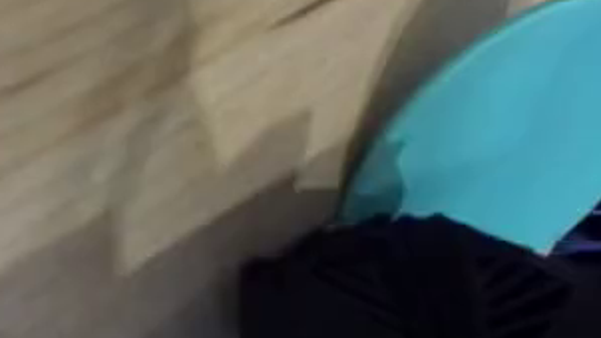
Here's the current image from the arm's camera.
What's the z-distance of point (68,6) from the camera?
Depth: 8.7 centimeters.

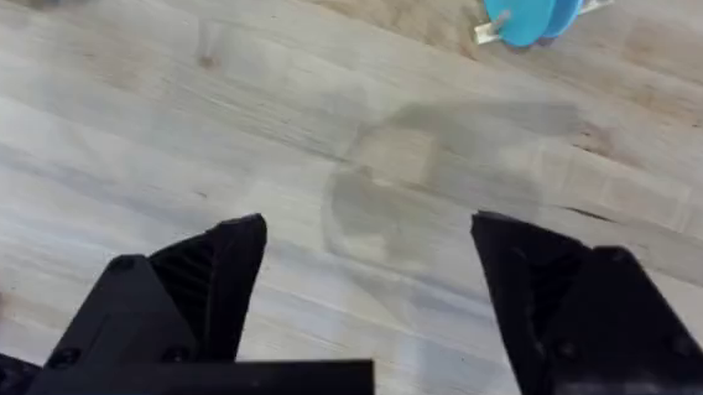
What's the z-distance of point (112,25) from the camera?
Depth: 44.3 centimeters.

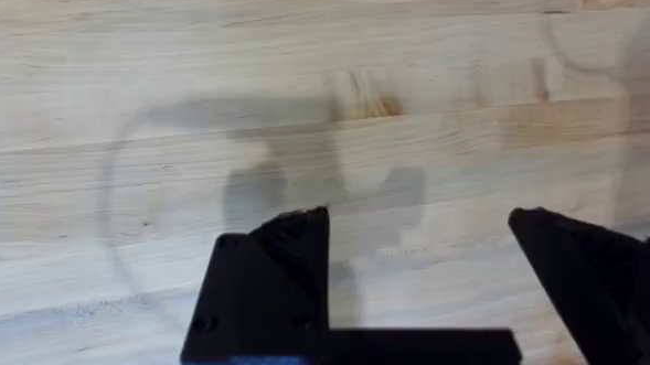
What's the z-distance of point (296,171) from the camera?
Depth: 38.2 centimeters.

